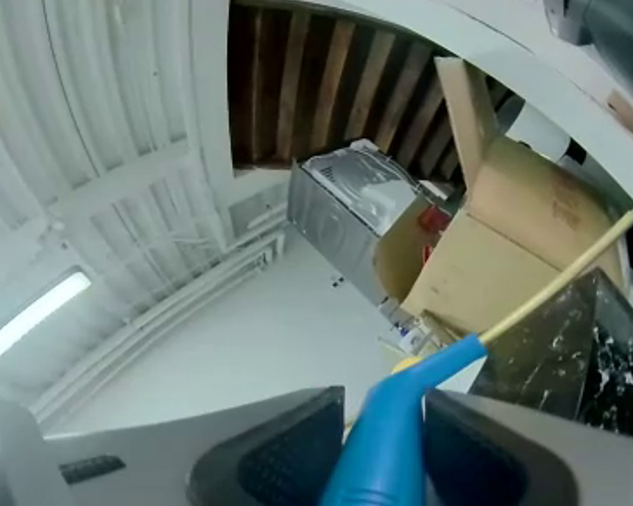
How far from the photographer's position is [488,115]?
60.6cm

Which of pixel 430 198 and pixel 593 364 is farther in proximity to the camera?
pixel 430 198

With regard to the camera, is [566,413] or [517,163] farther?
[517,163]

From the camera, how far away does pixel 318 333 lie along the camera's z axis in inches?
108.95

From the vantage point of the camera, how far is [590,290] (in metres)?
0.29

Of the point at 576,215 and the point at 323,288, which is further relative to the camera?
the point at 323,288

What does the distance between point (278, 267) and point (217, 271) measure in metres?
0.79

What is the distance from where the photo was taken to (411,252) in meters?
0.97

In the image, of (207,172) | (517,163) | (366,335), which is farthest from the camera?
(366,335)

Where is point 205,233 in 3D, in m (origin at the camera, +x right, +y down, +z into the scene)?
(-1.119, -0.201, 2.636)

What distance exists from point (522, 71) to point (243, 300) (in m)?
2.96

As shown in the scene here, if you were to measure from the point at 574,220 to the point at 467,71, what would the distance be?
44.9 cm

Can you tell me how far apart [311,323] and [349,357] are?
561 mm

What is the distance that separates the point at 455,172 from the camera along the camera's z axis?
2.37 meters

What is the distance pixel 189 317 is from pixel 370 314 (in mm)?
1994

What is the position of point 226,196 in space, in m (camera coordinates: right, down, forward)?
(-0.751, -0.461, 2.167)

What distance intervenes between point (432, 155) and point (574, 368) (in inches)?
96.11

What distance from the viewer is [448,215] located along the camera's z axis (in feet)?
3.30

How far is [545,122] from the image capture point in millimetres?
836

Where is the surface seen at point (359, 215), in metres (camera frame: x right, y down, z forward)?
(0.203, -0.180, 1.227)

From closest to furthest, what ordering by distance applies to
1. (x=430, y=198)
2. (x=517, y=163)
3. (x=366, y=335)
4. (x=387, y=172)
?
(x=517, y=163) → (x=430, y=198) → (x=387, y=172) → (x=366, y=335)

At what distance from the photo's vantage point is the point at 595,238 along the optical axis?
0.38 meters

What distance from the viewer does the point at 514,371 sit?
0.34 meters
